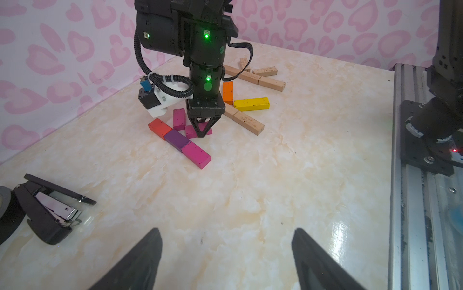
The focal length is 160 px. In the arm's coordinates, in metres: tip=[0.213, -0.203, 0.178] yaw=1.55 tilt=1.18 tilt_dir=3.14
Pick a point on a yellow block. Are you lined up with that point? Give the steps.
Yellow block: at (251, 103)
Spot straight below the gripper: (233, 269)
Error right in the image ≈ 0.059 m
Error up in the image ≈ 0.325 m
Image right, in the arm's axes = (cos(yaw), sin(yaw)) = (cos(1.55), sin(1.55)) = (0.021, 1.000)
Image up, in the arm's axes = (-sin(yaw), cos(yaw)) = (-1.000, 0.021)
Move = error right × image right + error up × image up = 0.059 × (0.021, 1.000) + 0.325 × (-1.000, 0.021) = (-0.324, 0.066) m
New position = tip + move = (0.213, -0.203) + (-0.324, 0.066) = (-0.111, -0.137) m
Distance to move = √((-0.324)² + 0.066²) = 0.331 m
Lined up (within 0.02 m)? 0.331 ≥ 0.02, so no
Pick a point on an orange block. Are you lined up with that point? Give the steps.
Orange block: at (227, 92)
Spot straight below the gripper: (233, 269)
Error right in the image ≈ -0.002 m
Error up in the image ≈ 0.379 m
Image right, in the arm's axes = (cos(yaw), sin(yaw)) = (cos(1.55), sin(1.55)) = (0.021, 1.000)
Image up, in the arm's axes = (-sin(yaw), cos(yaw)) = (-1.000, 0.021)
Move = error right × image right + error up × image up = -0.002 × (0.021, 1.000) + 0.379 × (-1.000, 0.021) = (-0.379, 0.006) m
New position = tip + move = (0.213, -0.203) + (-0.379, 0.006) = (-0.166, -0.197) m
Distance to move = √((-0.379)² + 0.006²) = 0.379 m
Lined up (within 0.02 m)? 0.379 ≥ 0.02, so no
